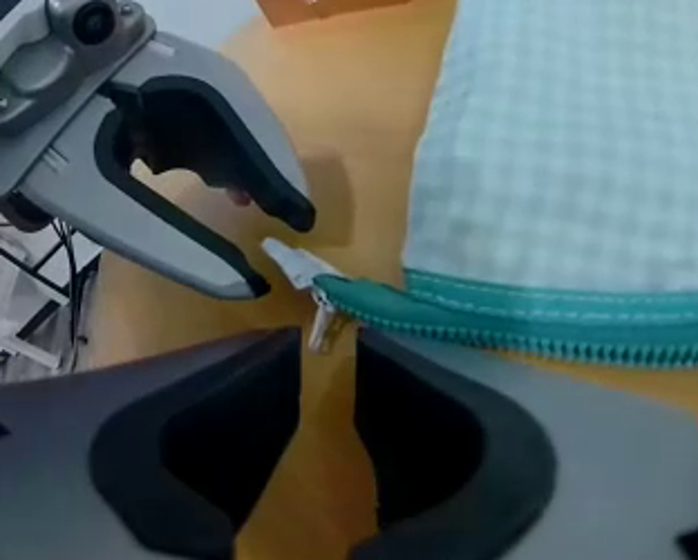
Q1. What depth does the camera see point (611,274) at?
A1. Roughly 8.9 centimeters

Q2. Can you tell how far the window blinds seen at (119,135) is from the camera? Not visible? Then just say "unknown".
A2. unknown

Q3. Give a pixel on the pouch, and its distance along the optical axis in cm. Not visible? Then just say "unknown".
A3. (607,108), 8.9 centimeters

